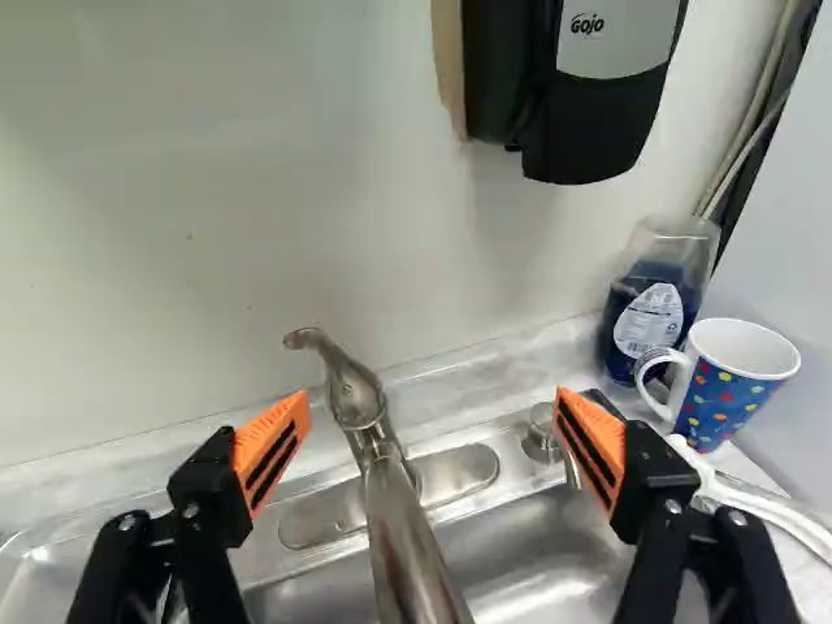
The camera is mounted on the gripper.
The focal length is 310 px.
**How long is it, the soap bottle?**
8.5 inches

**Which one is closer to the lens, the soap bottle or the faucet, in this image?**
the faucet

